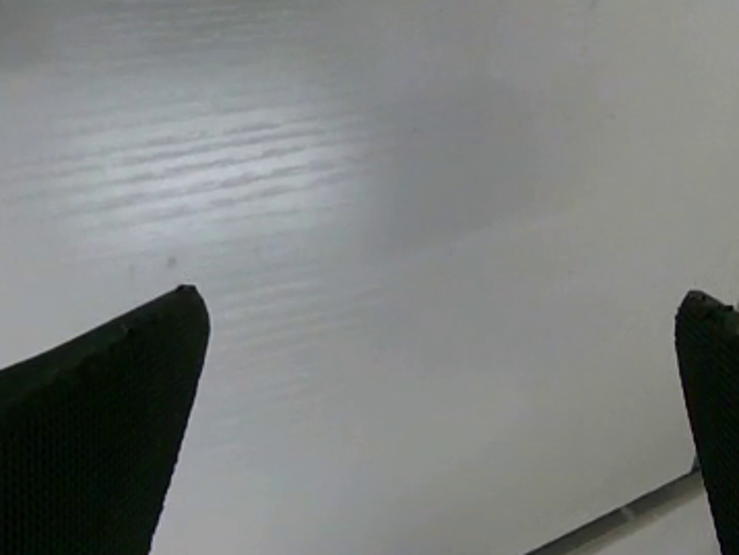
measured depth of the spot at 176,492: 26.7 centimetres
depth to the spot at 17,450: 9.5 centimetres
true distance the spot at 261,54 to the spot at 669,382: 26.0 centimetres
measured depth of the spot at 727,541: 11.7 centimetres
